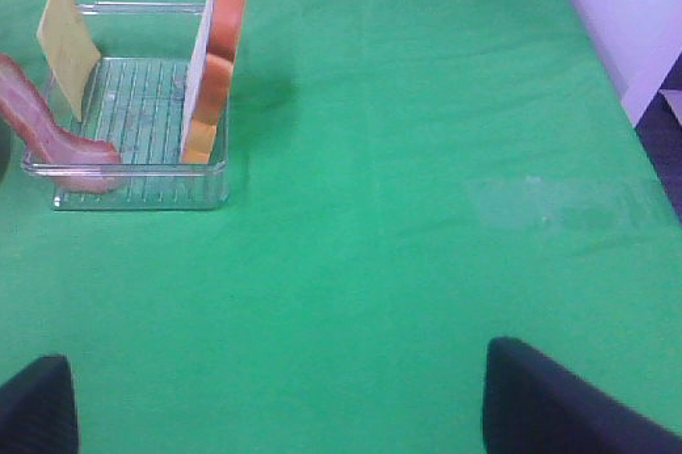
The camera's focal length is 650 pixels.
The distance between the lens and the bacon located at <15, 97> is 0.426 m.
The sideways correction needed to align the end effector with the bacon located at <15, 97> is 0.158 m left.
